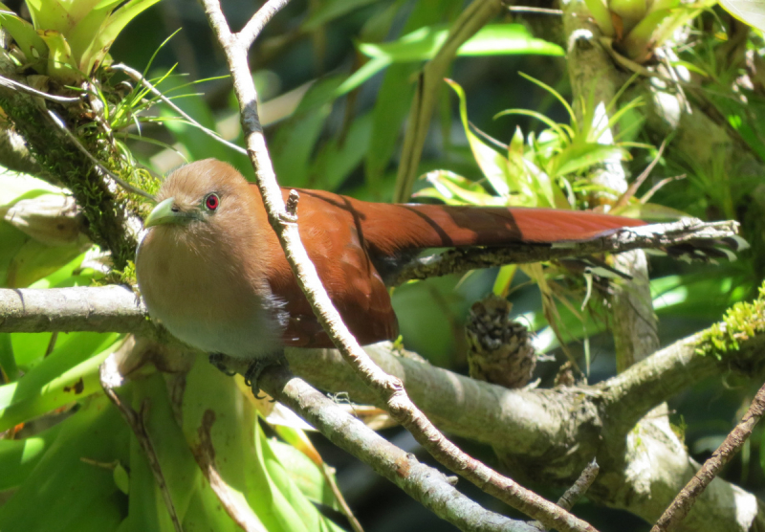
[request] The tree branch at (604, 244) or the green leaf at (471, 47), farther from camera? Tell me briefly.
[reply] I think the green leaf.
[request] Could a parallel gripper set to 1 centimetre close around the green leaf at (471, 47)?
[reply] No
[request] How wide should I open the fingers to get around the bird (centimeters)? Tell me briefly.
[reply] Approximately 8.0 centimetres.
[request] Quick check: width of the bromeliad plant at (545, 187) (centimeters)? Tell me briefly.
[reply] I'd estimate 17.1 centimetres.
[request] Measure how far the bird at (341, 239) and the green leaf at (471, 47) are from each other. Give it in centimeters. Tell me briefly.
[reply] Best guess: 26.6 centimetres.
